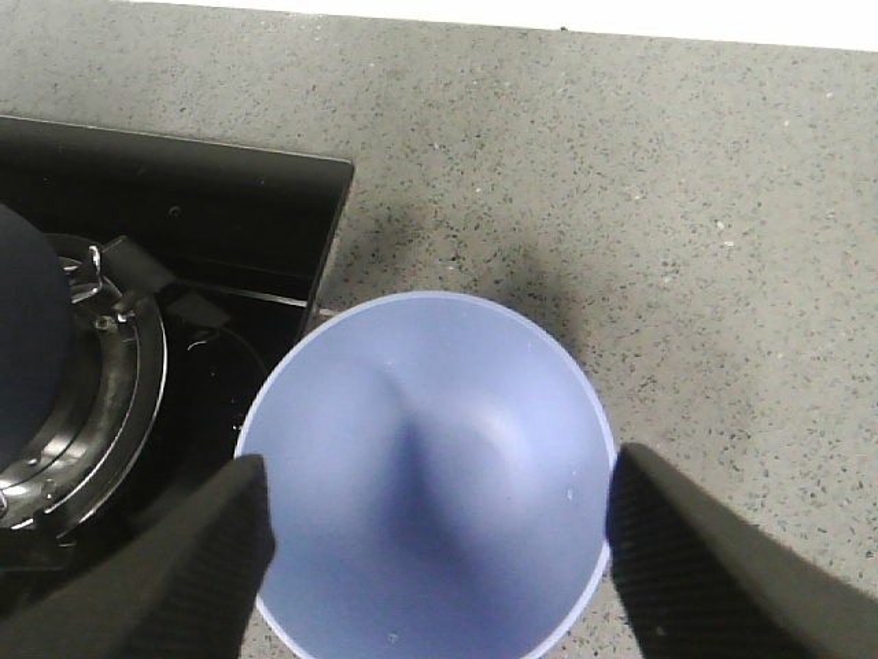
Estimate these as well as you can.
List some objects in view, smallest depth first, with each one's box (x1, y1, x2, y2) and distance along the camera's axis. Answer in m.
black pot: [0, 206, 73, 470], 0.284 m
black gas stove: [0, 117, 353, 616], 0.384 m

